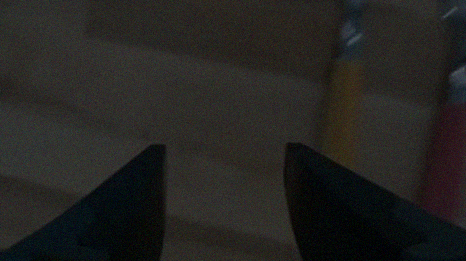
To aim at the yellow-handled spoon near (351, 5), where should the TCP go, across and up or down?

0.071 m right and 0.018 m up should do it.

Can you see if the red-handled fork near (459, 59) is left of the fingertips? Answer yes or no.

No

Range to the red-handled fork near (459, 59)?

It's 0.215 m away.

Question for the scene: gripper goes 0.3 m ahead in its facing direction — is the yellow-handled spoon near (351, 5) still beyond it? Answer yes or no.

No

